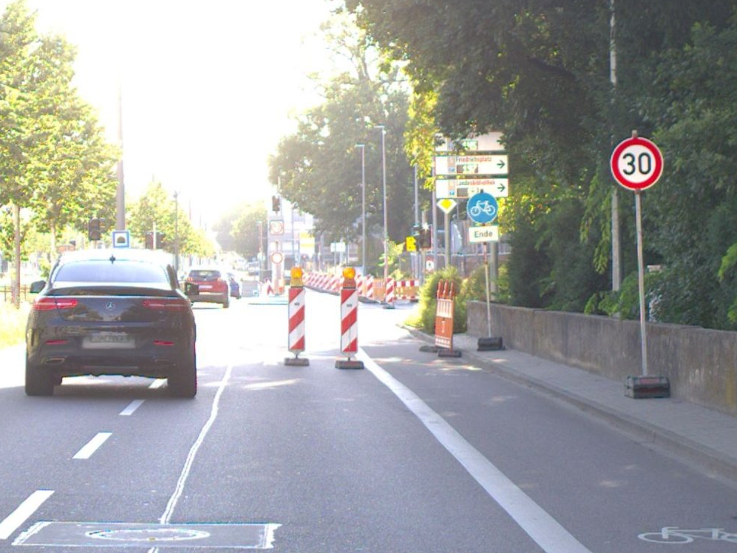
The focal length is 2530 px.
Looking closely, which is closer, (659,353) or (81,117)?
(659,353)

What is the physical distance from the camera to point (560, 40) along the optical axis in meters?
47.7

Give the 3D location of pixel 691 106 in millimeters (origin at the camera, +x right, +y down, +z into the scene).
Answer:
(4066, -2120, 32072)

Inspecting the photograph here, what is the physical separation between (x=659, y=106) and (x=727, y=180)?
4.91 feet

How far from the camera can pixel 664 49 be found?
3393 cm

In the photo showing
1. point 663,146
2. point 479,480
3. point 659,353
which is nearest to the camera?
point 479,480

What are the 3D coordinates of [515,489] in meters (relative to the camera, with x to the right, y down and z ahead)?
(1.05, 1.51, 18.13)

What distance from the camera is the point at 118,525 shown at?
15344 mm

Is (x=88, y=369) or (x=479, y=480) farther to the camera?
(x=88, y=369)

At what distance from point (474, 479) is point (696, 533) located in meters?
3.84

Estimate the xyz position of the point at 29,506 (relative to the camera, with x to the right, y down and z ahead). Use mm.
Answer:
(-2171, 1466, 16156)

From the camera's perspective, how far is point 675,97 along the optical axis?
31.6m

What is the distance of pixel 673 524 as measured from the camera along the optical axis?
15861 millimetres

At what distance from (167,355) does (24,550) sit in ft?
48.5

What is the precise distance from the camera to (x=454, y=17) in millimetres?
43473

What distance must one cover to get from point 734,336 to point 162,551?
12994 millimetres

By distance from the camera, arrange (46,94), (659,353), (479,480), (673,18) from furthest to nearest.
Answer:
1. (46,94)
2. (673,18)
3. (659,353)
4. (479,480)

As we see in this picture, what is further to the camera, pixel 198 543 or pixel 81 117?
pixel 81 117

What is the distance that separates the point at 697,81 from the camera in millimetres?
31561

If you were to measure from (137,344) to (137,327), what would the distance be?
0.73ft

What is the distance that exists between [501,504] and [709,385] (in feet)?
35.0

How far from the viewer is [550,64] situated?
141 ft

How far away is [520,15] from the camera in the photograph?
136ft
